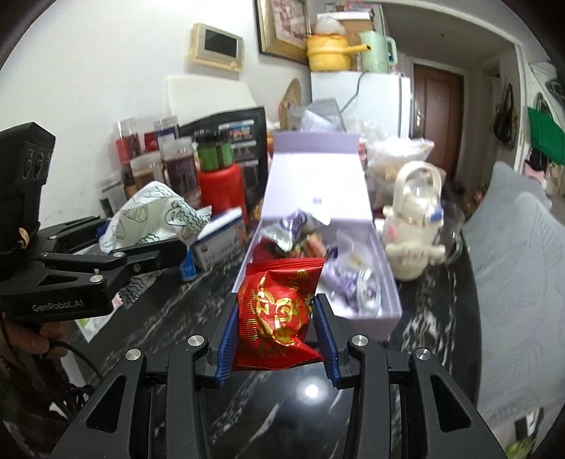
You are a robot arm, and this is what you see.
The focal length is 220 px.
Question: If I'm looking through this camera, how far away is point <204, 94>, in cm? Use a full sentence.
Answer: The estimated depth of point <204, 94> from the camera is 52.6 cm.

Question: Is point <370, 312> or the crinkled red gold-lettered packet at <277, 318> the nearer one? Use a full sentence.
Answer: Between point <370, 312> and the crinkled red gold-lettered packet at <277, 318>, the one closer to the camera is the crinkled red gold-lettered packet at <277, 318>.

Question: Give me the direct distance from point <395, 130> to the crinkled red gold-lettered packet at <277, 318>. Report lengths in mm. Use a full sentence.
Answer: Point <395, 130> and the crinkled red gold-lettered packet at <277, 318> are 1101 mm apart.

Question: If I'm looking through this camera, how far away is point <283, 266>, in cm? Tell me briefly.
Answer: The camera is separated from point <283, 266> by 11.4 cm.

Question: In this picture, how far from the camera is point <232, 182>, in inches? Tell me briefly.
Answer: Point <232, 182> has a depth from the camera of 17.0 in.

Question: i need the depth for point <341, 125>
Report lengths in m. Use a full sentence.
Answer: From the viewpoint of this photo, point <341, 125> is 0.596 m away.

